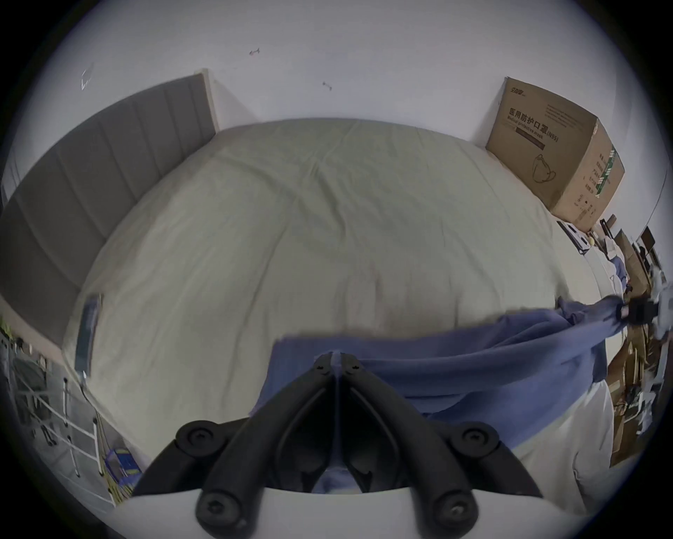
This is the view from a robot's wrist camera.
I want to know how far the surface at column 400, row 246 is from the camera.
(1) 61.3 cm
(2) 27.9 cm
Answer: (2) 27.9 cm
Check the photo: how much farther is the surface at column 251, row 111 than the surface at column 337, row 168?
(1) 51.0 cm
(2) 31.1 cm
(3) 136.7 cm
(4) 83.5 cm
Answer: (2) 31.1 cm
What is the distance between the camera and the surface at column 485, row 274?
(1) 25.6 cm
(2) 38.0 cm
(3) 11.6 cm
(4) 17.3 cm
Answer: (1) 25.6 cm
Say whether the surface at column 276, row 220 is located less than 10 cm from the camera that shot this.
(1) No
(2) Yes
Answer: (1) No
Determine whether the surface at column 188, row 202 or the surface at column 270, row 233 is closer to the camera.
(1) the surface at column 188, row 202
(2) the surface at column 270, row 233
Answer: (2) the surface at column 270, row 233
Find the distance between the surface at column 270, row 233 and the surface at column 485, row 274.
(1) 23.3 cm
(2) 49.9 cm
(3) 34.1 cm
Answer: (3) 34.1 cm
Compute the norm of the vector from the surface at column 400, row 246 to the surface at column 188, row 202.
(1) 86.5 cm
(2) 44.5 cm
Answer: (2) 44.5 cm
